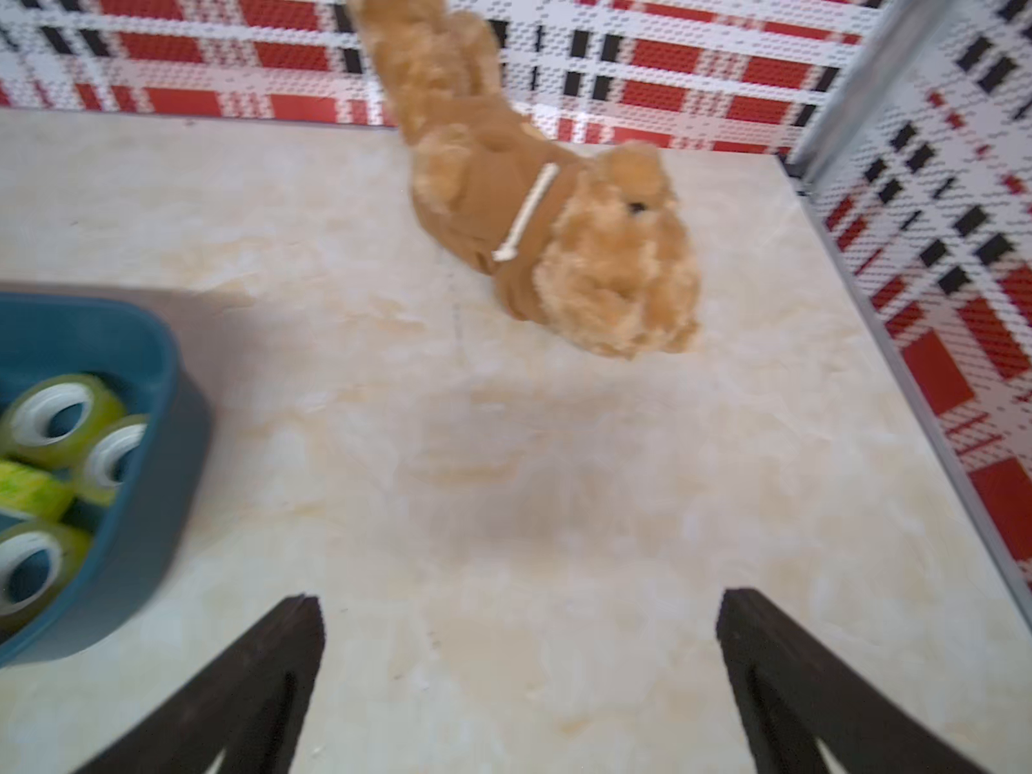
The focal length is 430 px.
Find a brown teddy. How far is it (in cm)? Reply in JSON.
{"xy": [569, 227], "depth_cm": 25.5}
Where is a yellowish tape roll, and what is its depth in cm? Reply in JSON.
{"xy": [96, 474], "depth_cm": 24.1}
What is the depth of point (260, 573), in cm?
24.0
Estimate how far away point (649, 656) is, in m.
0.245
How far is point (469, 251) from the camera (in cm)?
29.1
